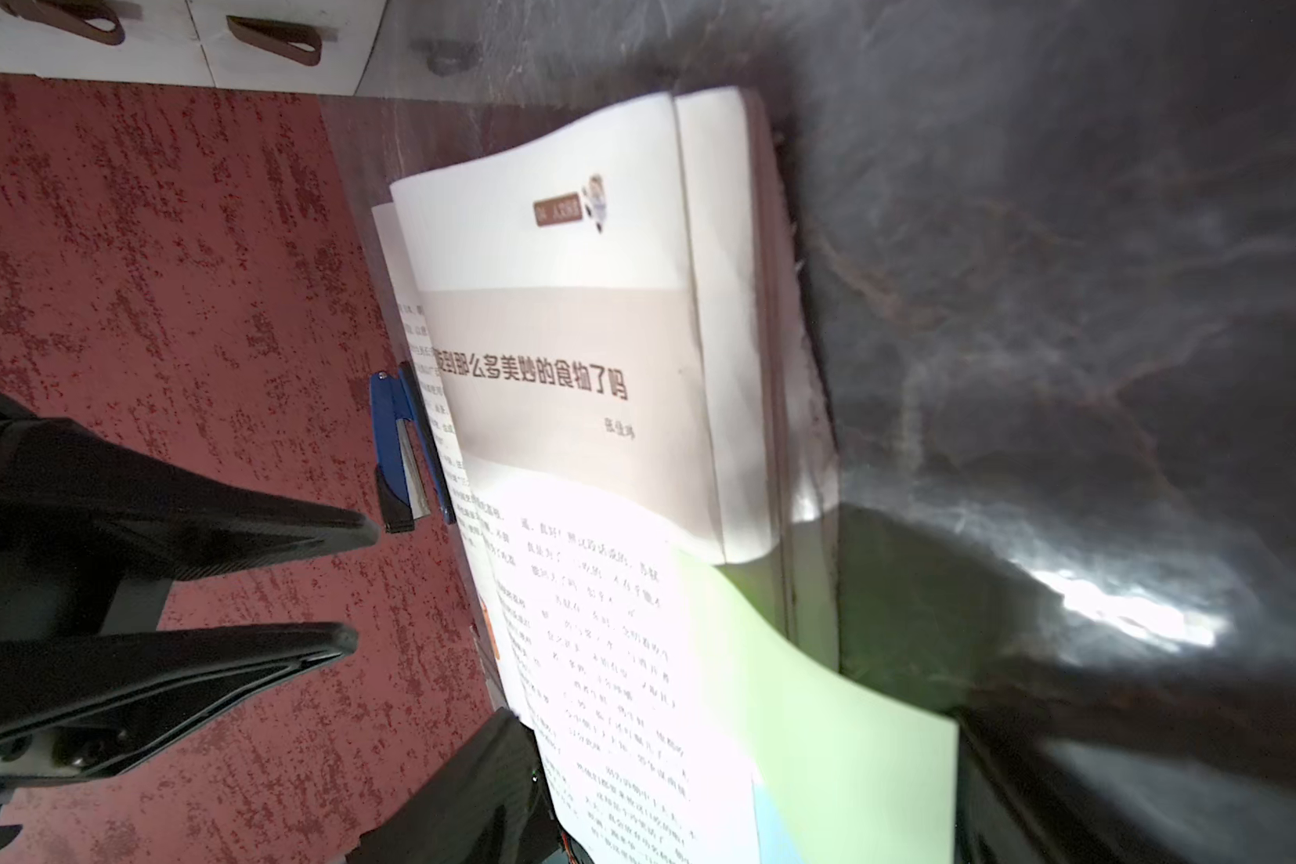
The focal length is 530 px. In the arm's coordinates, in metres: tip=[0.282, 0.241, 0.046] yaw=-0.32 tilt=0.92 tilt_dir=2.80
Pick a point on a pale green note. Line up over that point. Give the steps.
Pale green note: pixel (891, 807)
Spot straight below the gripper: (862, 642)
Error right in the image ~ 0.019 m
Error up in the image ~ -0.017 m
Image right, in the arm's axes = (cos(yaw), sin(yaw)) = (cos(-0.32), sin(-0.32)) = (0.949, -0.315)
Image up, in the arm's axes = (-sin(yaw), cos(yaw)) = (0.315, 0.949)
Move = error right * image right + error up * image up = 0.019 * (0.949, -0.315) + (-0.017) * (0.315, 0.949) = (0.013, -0.022) m
New position = tip + move = (0.282, 0.241) + (0.013, -0.022) = (0.295, 0.219) m
Length of the move = sqrt(0.013**2 + (-0.022)**2) = 0.026 m
Lined up already (within 0.02 m)? 0.026 >= 0.02, so no
